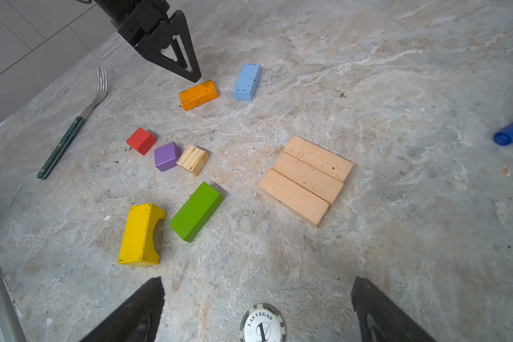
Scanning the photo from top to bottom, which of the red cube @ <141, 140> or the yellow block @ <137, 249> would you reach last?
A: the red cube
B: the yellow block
B
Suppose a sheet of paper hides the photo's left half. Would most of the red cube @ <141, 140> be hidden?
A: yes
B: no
A
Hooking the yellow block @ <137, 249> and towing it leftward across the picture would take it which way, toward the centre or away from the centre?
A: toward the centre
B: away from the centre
B
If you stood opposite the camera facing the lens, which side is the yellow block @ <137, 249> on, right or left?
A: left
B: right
B
